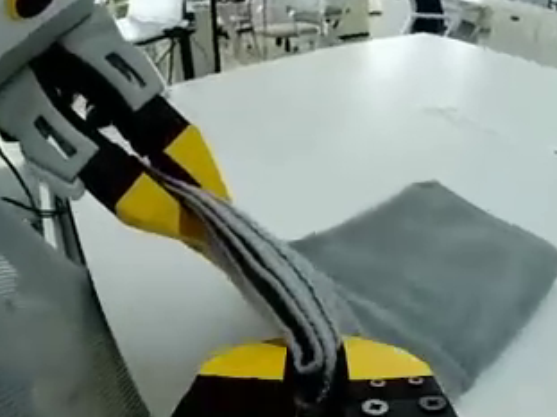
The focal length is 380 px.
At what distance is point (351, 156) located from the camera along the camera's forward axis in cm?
47.8

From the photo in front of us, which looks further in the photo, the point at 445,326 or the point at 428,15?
the point at 428,15

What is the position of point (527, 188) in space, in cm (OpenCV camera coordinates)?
(30.0, -1.8, 38.8)

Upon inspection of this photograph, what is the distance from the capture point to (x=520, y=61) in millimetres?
861

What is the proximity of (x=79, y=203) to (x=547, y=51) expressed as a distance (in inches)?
109.03

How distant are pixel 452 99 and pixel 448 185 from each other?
1.000 ft

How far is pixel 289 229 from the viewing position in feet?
1.217

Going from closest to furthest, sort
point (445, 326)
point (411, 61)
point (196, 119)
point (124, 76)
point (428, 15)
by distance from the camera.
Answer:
1. point (124, 76)
2. point (445, 326)
3. point (196, 119)
4. point (411, 61)
5. point (428, 15)

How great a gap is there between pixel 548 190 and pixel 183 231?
16.92 inches

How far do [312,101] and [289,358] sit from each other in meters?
0.595

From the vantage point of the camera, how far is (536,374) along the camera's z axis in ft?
0.688

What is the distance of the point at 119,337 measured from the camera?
0.904ft

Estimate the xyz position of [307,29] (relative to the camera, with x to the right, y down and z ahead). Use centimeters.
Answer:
(23.4, -154.3, 300.9)

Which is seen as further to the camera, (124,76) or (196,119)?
(196,119)

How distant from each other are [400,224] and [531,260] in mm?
134

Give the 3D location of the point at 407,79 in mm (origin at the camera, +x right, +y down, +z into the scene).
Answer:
(268, -266, 724)

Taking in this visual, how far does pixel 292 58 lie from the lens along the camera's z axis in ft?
2.929

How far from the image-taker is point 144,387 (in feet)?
0.789

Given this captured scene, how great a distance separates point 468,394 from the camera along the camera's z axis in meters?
0.213

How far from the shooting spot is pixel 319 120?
572mm

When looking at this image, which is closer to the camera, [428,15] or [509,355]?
[509,355]

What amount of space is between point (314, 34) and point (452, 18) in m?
1.246

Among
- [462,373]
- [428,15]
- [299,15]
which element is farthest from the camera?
[299,15]
